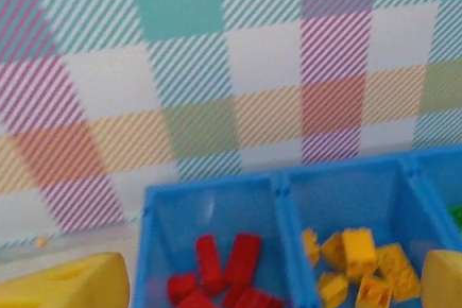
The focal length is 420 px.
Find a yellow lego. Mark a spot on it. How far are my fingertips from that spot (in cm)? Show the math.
Where the fingertips would meet: pixel (273, 275), depth ≈ 9.3 cm
Yellow lego: pixel (372, 307), depth ≈ 42.6 cm
Forward = object depth − fingertip depth = 42.6 − 9.3 = 33.3 cm
Right of the fingertips ≈ 10.4 cm
Down from the fingertips ≈ 16.0 cm
Total distance = √(forward² + right² + down²) = √(33.3² + 10.4² + 16.0²) = 38.4 cm
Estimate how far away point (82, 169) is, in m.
0.527
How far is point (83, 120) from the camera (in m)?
0.487
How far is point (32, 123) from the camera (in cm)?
47.4
